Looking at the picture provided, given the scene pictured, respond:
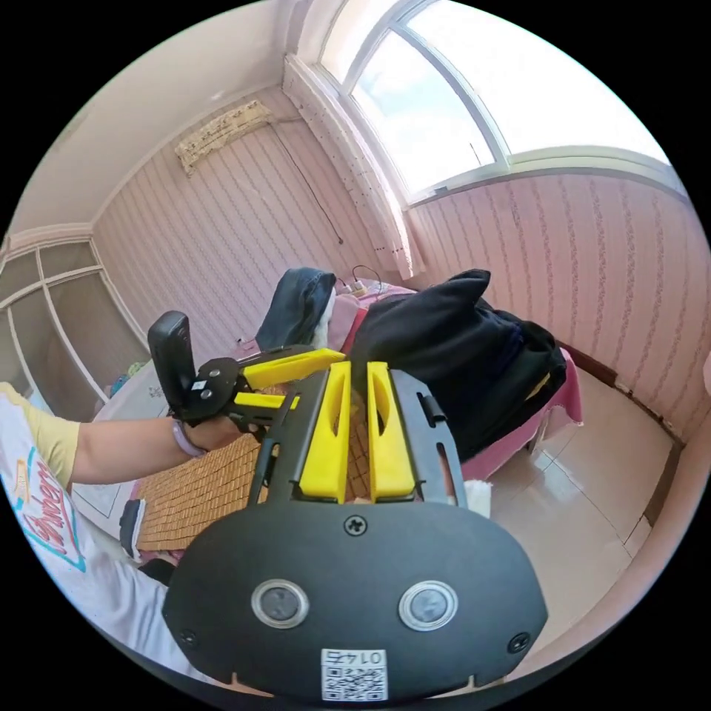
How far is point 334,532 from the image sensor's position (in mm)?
43
